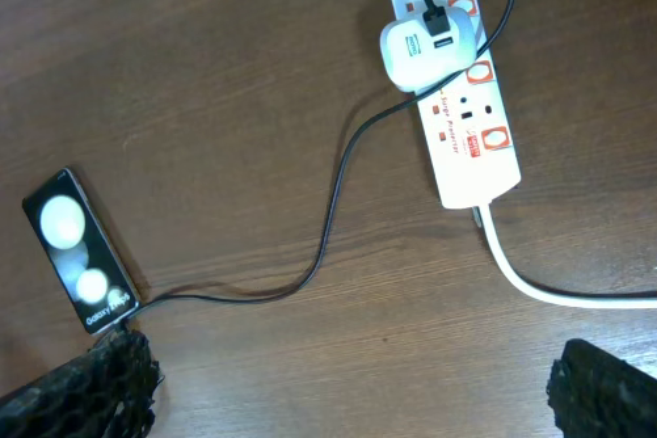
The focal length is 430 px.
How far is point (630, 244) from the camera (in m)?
0.340
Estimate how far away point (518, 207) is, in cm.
35.6
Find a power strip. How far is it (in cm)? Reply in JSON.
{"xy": [462, 112], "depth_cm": 33.9}
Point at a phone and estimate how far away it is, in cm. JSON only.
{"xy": [66, 223], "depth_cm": 43.9}
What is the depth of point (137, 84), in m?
0.428
